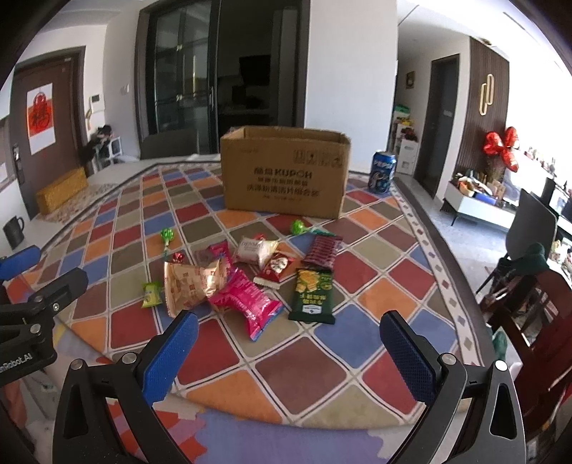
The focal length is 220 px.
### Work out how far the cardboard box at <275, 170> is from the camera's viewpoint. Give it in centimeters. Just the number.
37.0

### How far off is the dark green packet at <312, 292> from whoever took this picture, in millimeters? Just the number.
262

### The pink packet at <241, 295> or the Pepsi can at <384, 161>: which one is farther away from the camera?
Pepsi can

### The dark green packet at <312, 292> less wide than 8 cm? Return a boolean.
True

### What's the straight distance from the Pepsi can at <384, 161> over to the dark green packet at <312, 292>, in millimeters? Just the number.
412

